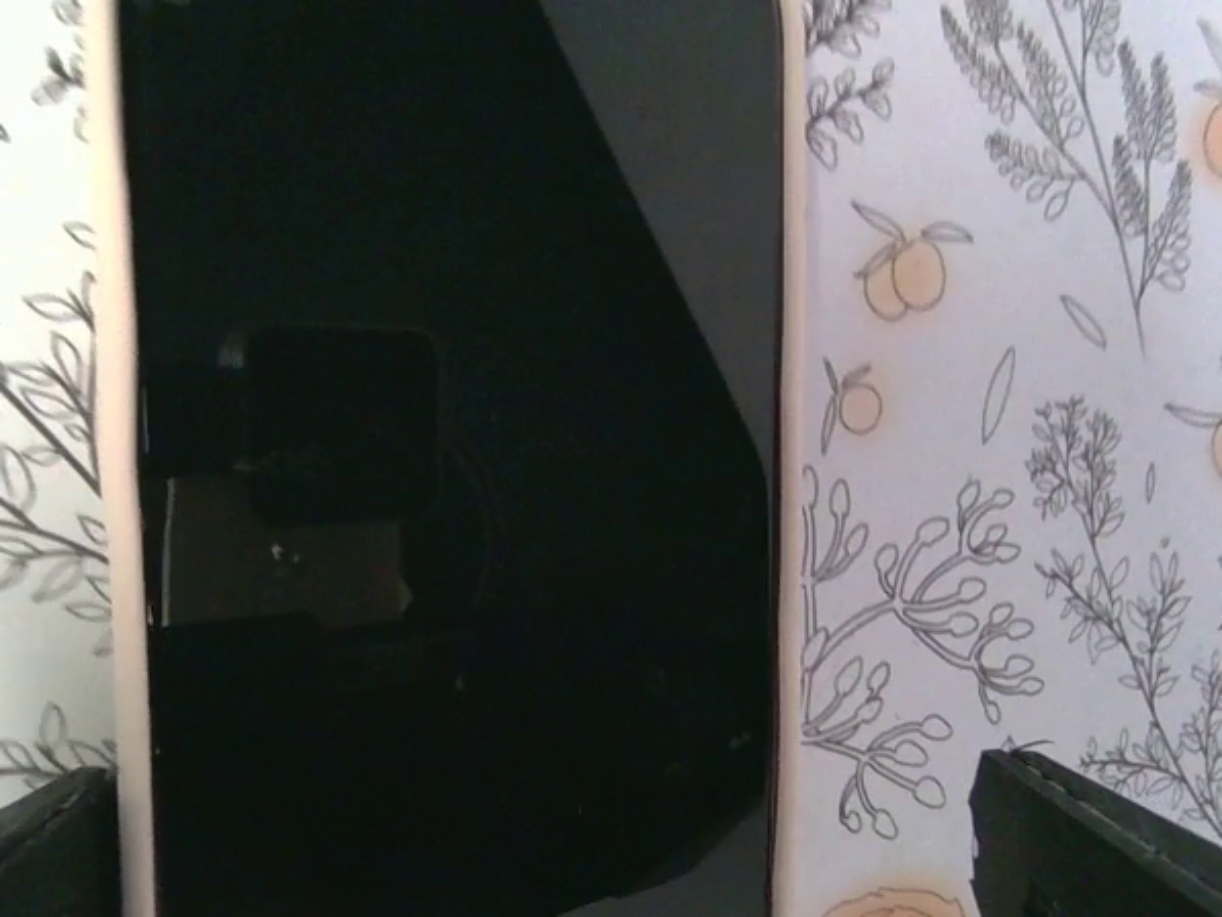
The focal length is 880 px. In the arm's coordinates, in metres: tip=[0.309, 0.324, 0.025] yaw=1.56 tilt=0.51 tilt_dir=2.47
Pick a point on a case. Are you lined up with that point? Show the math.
Case: at (107, 512)
Going straight down, the gripper lands at: (534, 778)
Gap right in the picture ≈ -0.045 m
Gap up in the picture ≈ 0.034 m
Picture right, in the arm's axes = (cos(yaw), sin(yaw)) = (cos(1.56), sin(1.56)) = (0.011, 1.000)
Picture up, in the arm's axes = (-sin(yaw), cos(yaw)) = (-1.000, 0.011)
Move = gap right * picture right + gap up * picture up = -0.045 * (0.011, 1.000) + 0.034 * (-1.000, 0.011) = (-0.034, -0.045) m
Goal = tip + move = (0.309, 0.324) + (-0.034, -0.045) = (0.275, 0.279) m
Length of the move = sqrt((-0.034)^2 + (-0.045)^2) = 0.056 m
Lined up (within 0.02 m)? 0.056 >= 0.02, so no
